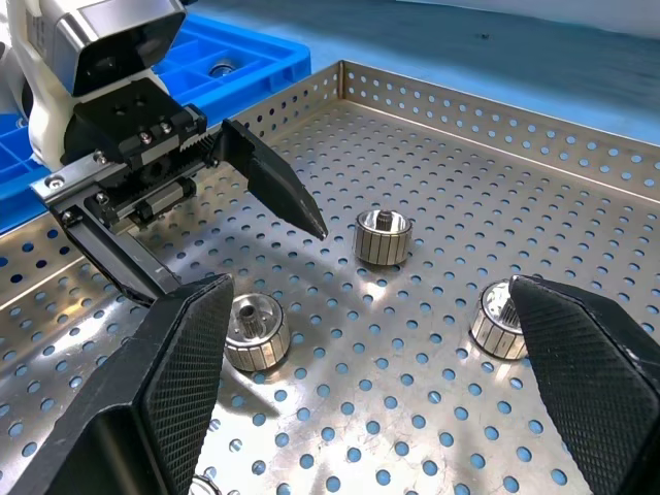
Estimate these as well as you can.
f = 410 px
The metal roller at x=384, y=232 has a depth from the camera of 23.7 cm.
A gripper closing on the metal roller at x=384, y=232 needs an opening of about 3.2 cm.
